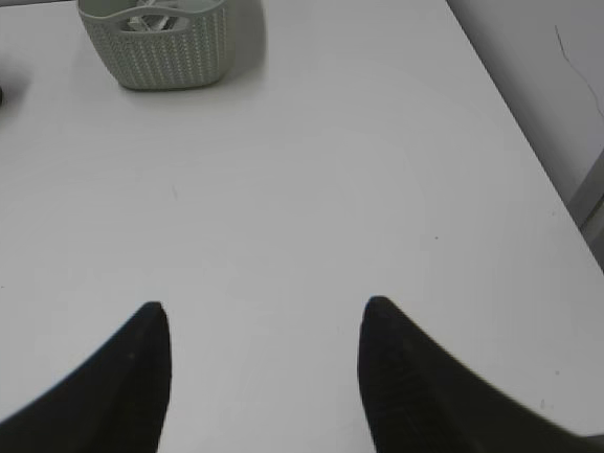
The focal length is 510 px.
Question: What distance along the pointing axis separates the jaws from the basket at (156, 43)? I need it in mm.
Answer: ~407 millimeters

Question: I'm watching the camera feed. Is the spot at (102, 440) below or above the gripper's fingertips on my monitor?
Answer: Below

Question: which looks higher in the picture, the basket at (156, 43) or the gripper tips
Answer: The basket at (156, 43)

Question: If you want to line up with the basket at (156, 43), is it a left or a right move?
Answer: Left

